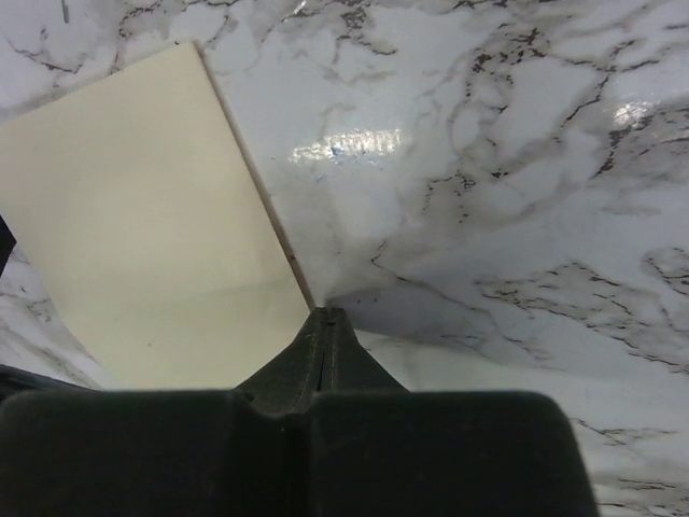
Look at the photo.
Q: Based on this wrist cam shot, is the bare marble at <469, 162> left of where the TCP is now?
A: No
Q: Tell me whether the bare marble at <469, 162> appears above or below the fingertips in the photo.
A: Above
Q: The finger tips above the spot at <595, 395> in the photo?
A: Yes
